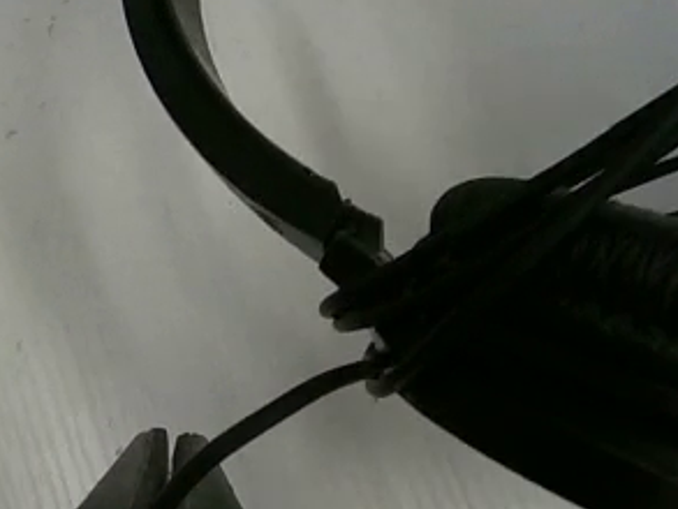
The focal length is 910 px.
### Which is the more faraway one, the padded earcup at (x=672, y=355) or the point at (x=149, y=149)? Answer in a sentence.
Of the padded earcup at (x=672, y=355) and the point at (x=149, y=149), the more distant from the viewpoint is the point at (x=149, y=149).

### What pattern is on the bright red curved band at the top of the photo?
The curved band at the top is black or very dark, not bright red, and no pattern can be seen on it.

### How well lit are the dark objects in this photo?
They are poorly lit and look almost like silhouettes, with little surface detail visible.

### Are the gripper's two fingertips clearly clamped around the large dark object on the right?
No, the fingertips are at the lower left, away from the large dark object, though a dark cable passes by them.

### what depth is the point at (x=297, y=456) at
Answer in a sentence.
The distance from the camera to the point at (x=297, y=456) is 24.3 cm.

